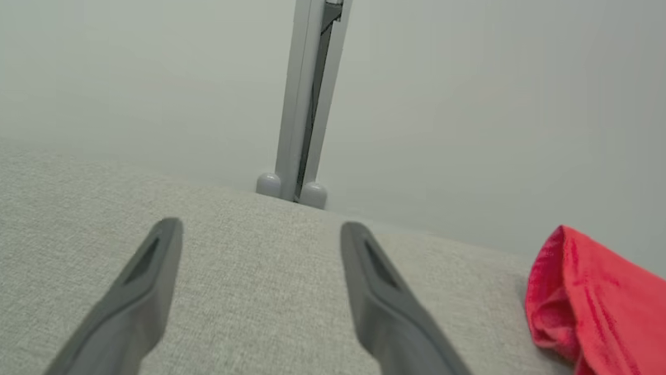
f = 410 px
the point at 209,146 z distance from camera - 61cm
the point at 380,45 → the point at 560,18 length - 19cm
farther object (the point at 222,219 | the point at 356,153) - the point at 356,153
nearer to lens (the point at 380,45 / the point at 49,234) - the point at 49,234
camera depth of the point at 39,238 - 21cm
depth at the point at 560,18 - 48cm
